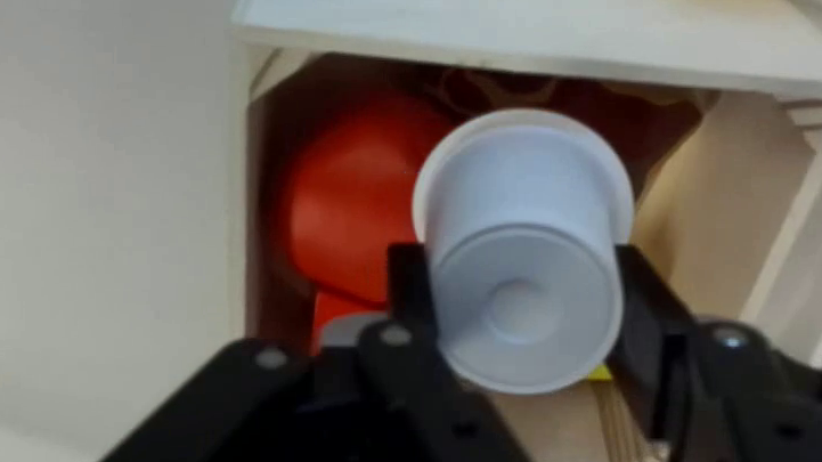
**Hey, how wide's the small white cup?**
Around 3.4 cm.

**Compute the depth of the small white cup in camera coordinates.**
Around 15.8 cm.

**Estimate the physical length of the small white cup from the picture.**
Around 6.1 cm.

